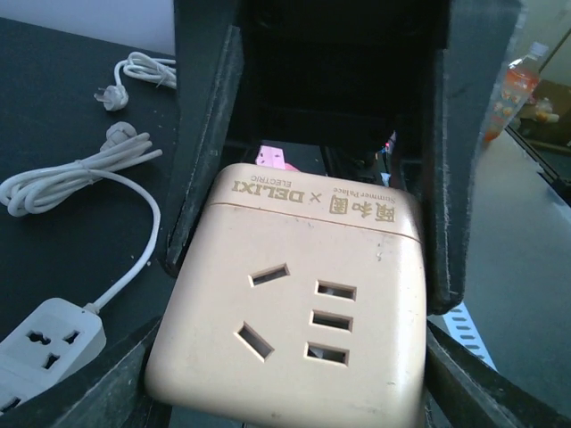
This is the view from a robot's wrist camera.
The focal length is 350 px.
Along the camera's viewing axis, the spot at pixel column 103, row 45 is 641 millimetres out.
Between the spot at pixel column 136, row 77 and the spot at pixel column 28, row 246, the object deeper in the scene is the spot at pixel column 136, row 77.
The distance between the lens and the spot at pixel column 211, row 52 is 93 millimetres.
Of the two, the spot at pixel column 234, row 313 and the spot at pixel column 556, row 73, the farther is the spot at pixel column 556, row 73.
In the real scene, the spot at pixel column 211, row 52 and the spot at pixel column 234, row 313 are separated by 67 millimetres, point to point.
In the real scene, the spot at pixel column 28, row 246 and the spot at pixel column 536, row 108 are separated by 3534 millimetres, point to point.
